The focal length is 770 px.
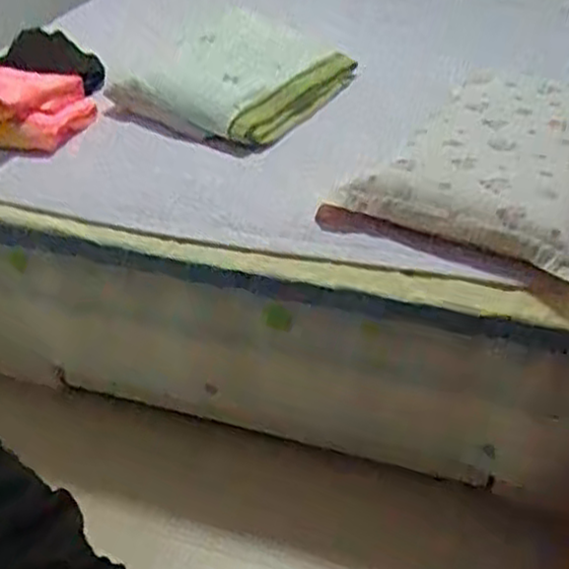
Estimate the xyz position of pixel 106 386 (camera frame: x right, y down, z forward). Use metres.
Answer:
(-0.355, 0.203, 1.527)

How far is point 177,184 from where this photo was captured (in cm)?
145.9

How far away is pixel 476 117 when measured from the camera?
54.51 inches

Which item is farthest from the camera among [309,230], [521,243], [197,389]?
[197,389]

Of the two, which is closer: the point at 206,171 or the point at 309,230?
the point at 309,230

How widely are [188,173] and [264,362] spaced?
0.397 meters

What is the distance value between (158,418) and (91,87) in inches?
28.93

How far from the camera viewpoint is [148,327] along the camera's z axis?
1.413 meters

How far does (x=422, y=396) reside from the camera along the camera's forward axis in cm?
128.1

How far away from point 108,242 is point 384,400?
1.849 ft

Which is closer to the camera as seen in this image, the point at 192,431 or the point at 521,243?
the point at 521,243

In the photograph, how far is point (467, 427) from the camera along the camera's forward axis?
127.7cm

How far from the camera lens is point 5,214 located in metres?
1.418

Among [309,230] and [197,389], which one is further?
[197,389]

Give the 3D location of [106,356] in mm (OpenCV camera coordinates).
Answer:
(-341, 139, 1470)

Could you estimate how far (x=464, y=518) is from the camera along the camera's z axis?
1353 mm

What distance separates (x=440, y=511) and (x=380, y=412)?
0.221 meters

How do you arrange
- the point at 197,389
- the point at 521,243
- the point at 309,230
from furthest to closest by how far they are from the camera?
the point at 197,389 > the point at 309,230 > the point at 521,243

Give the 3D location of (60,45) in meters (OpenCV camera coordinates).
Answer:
(-0.495, -0.527, 1.698)

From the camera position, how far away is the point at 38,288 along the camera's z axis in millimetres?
1445

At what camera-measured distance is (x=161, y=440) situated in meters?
1.569

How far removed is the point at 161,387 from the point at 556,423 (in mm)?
711

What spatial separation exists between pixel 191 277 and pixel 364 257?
0.999ft
